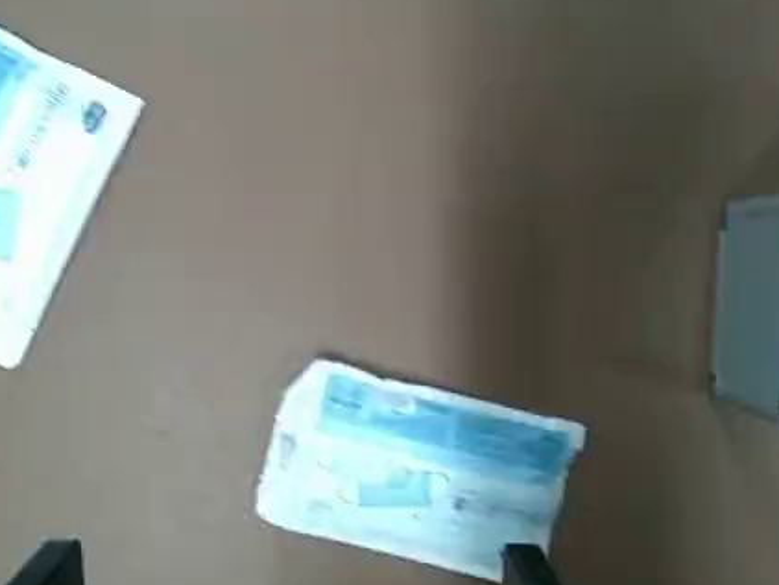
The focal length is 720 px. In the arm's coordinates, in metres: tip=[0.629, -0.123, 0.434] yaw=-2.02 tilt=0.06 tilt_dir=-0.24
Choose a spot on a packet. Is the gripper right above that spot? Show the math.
Packet: pixel (416, 467)
Going straight down, the gripper lands at: (341, 350)
Offset right in the image ≈ 0.060 m
Offset up in the image ≈ -0.094 m
Image right, in the arm's axes = (cos(yaw), sin(yaw)) = (cos(-2.02), sin(-2.02)) = (-0.434, -0.901)
Image up, in the arm's axes = (-sin(yaw), cos(yaw)) = (0.901, -0.434)
Move = offset right · image right + offset up · image up = 0.060 · (-0.434, -0.901) + (-0.094) · (0.901, -0.434) = (-0.111, -0.013) m
Target = tip + move = (0.629, -0.123) + (-0.111, -0.013) = (0.518, -0.136) m
Length of the move = √((-0.111)² + (-0.013)²) = 0.112 m
Lined up (within 0.02 m)? 0.112 ≥ 0.02, so no
